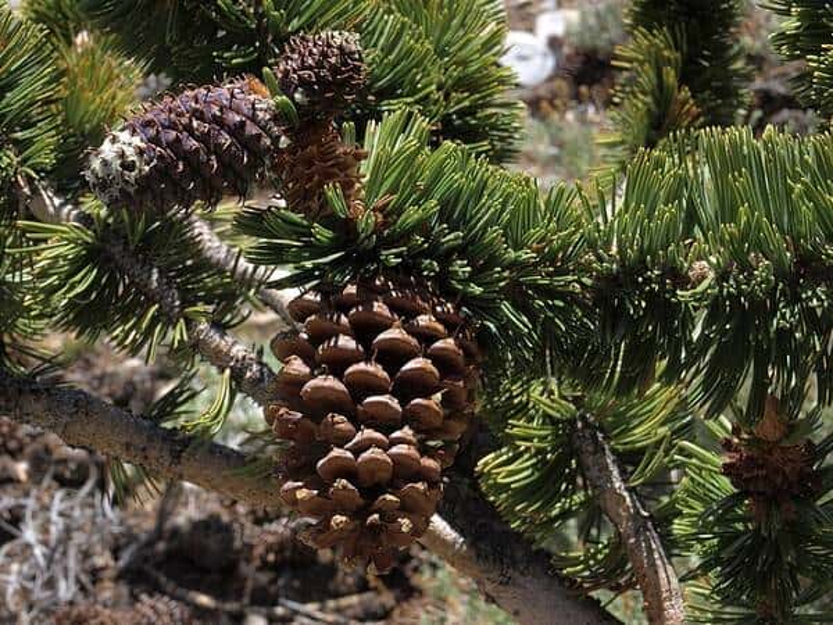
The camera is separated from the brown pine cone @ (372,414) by 48 cm.
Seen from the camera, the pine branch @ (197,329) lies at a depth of 64 cm.
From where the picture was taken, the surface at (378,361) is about 49 cm away.
